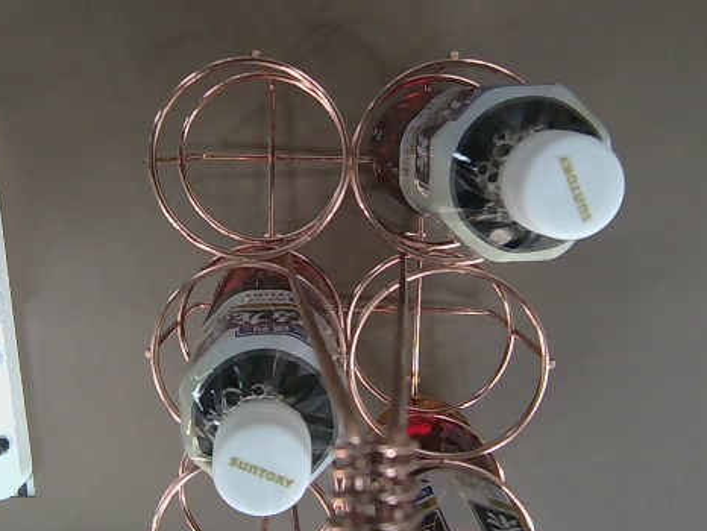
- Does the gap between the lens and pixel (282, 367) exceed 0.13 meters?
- yes
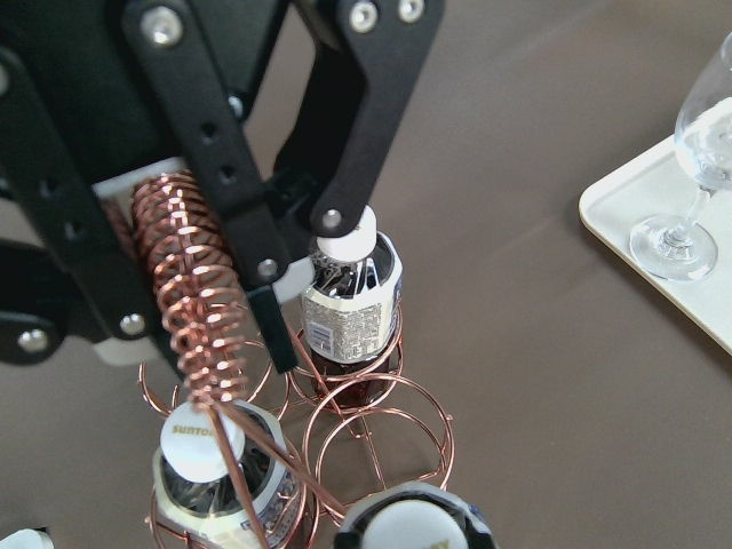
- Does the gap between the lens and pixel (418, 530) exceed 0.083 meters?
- yes
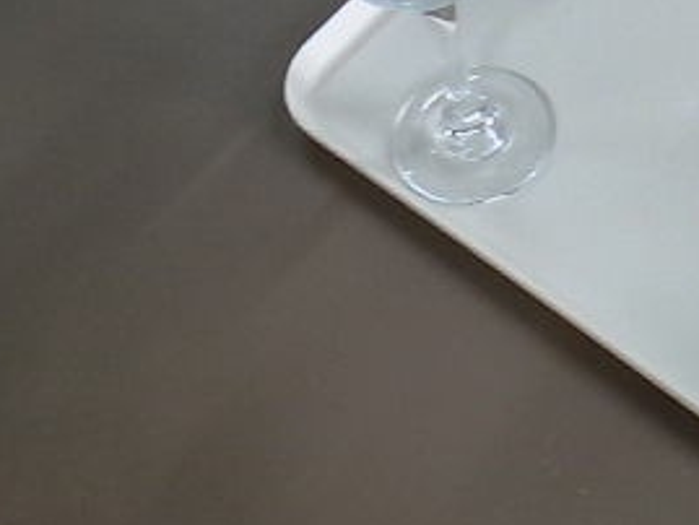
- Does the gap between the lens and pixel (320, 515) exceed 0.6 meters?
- no
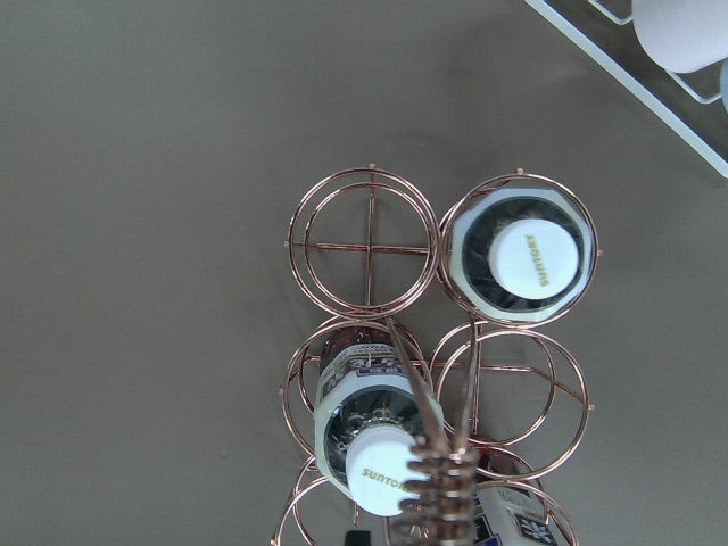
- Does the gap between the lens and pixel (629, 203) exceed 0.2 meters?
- yes
